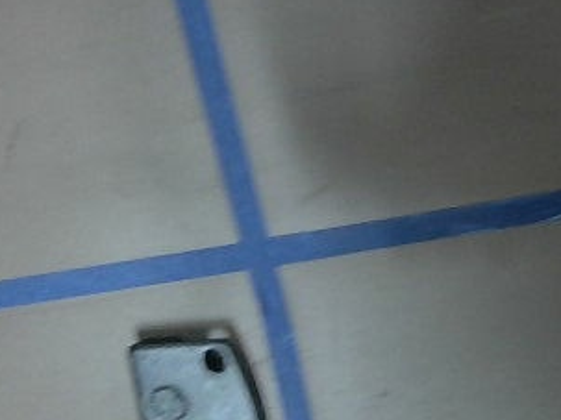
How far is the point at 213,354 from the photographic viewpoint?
293 mm

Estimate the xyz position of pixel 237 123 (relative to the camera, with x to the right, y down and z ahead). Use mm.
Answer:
(-14, -28, 279)

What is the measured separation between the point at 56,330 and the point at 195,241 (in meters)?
0.06

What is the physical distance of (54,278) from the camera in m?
0.30

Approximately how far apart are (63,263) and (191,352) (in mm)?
53

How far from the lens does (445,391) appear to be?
0.30 m

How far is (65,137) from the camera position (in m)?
0.28

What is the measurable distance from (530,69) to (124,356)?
0.547 ft

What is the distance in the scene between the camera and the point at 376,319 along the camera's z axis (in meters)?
0.29

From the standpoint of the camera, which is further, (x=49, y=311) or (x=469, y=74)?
(x=49, y=311)

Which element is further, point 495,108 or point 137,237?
point 137,237

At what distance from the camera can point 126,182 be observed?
0.29 metres

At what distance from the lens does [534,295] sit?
28.5 centimetres

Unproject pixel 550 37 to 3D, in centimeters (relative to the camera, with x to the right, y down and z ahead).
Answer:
(8.3, -5.3, 26.4)

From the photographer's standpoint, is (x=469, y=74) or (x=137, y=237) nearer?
(x=469, y=74)

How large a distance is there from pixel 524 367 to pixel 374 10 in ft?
0.43

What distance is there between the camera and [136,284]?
295mm

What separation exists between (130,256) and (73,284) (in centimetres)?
2.3

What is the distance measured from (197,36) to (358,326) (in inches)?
4.33

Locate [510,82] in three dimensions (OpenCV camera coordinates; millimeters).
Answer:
(72, -40, 269)

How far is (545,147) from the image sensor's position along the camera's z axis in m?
0.27
